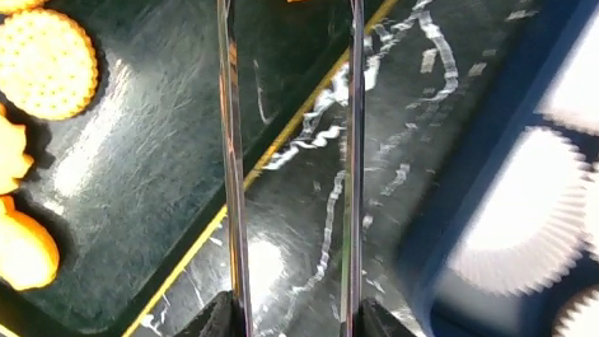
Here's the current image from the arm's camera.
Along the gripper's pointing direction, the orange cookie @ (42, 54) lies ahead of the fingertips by 13.1 cm.
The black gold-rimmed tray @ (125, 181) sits 25.3 cm from the camera.
